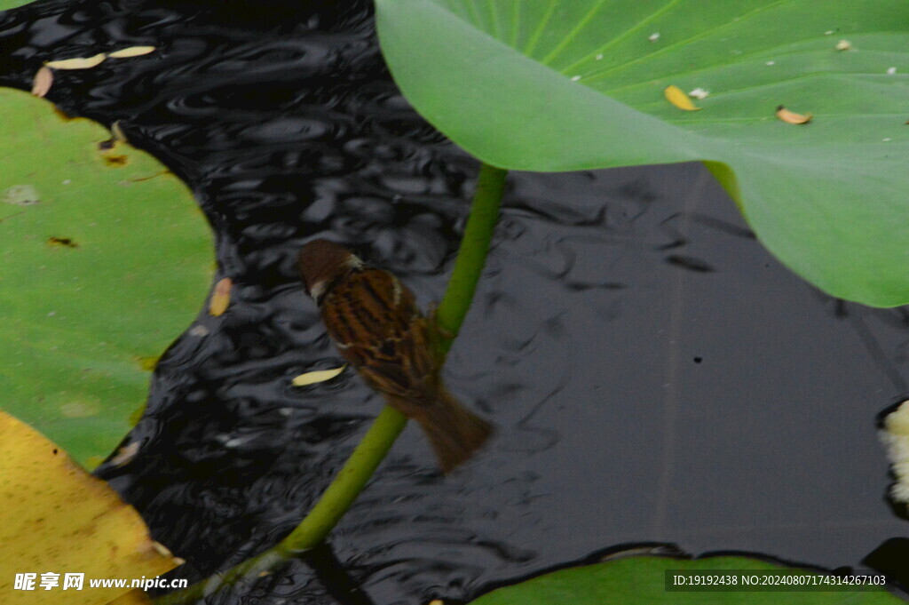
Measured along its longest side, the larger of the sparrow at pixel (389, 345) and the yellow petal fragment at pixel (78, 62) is the sparrow.
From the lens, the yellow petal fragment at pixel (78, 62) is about 27.1 in away.
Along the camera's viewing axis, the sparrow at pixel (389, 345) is 20.5 in out.
